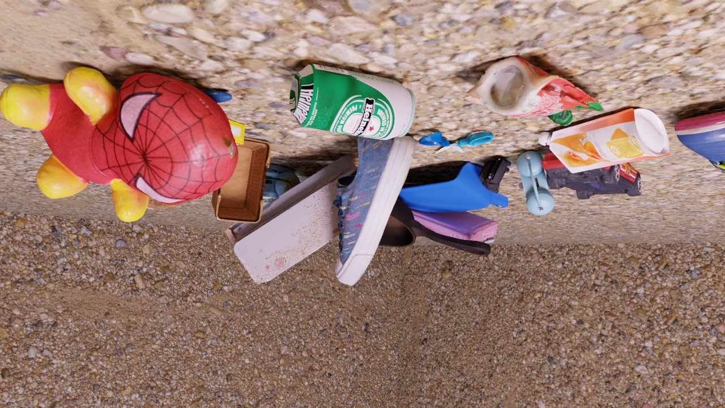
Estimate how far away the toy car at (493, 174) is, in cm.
76.3
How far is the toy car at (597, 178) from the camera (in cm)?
68.8
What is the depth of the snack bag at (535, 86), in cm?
45.8
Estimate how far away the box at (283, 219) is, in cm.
77.5
